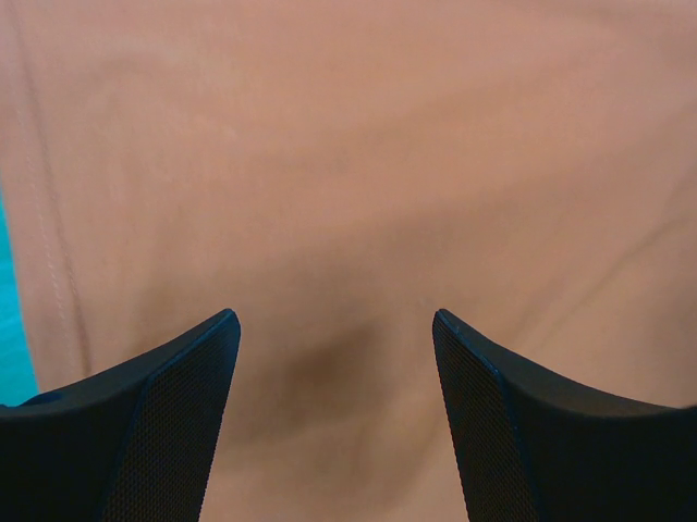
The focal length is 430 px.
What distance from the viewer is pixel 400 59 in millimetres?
196

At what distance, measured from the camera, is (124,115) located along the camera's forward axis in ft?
0.582

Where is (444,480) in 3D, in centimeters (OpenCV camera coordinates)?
(4.2, 9.6, 19.0)

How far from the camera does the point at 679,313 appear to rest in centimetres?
21.1

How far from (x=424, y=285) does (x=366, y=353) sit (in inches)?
1.58

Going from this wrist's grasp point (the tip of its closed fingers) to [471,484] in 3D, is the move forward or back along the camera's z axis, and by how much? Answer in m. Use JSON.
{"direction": "back", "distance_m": 0.044}

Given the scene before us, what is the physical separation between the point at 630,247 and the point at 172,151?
21.9cm

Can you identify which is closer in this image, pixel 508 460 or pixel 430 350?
pixel 508 460

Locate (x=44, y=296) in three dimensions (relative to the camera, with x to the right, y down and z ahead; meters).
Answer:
(-0.124, 0.012, 0.170)

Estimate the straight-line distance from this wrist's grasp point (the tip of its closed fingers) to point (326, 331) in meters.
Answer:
0.038

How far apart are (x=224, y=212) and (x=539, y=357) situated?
15.8 centimetres

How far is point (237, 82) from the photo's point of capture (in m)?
0.185

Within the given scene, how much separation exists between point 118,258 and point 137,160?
42 mm

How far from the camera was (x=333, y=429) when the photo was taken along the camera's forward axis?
7.24 inches

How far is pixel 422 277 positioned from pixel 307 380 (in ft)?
0.221

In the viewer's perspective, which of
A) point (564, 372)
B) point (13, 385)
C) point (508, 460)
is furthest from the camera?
point (564, 372)

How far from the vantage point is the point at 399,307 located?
190 millimetres

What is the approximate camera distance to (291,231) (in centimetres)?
18.5

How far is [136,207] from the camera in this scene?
17.6cm

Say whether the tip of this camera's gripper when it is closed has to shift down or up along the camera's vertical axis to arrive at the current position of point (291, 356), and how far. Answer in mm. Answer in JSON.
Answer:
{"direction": "down", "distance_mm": 20}

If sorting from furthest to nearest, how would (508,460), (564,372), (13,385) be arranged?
(564,372) → (13,385) → (508,460)

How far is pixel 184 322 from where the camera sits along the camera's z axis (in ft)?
0.581

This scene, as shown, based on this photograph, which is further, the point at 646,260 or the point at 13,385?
the point at 646,260

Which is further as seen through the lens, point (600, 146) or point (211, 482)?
point (600, 146)

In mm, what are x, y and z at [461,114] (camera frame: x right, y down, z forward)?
(51, -71, 199)

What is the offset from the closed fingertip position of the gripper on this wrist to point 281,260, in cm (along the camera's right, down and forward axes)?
(-2.4, -2.1, 3.5)

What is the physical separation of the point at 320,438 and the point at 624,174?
193mm
